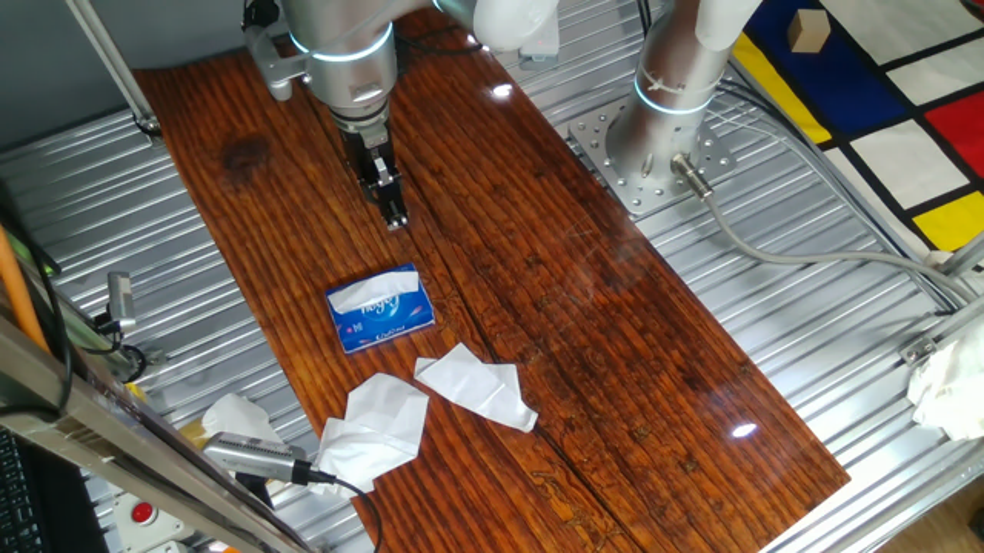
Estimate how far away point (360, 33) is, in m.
0.66
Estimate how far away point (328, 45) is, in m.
0.66
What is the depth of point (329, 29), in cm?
64.6
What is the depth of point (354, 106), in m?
0.74
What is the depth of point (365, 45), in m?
0.68
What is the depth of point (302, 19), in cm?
64.0
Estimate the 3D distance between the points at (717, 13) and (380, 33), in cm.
45.3
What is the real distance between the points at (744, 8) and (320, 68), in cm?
55.5
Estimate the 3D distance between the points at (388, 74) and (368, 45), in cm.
5.8
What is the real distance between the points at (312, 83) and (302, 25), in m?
0.09
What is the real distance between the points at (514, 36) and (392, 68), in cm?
15.8
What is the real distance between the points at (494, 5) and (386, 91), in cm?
18.4
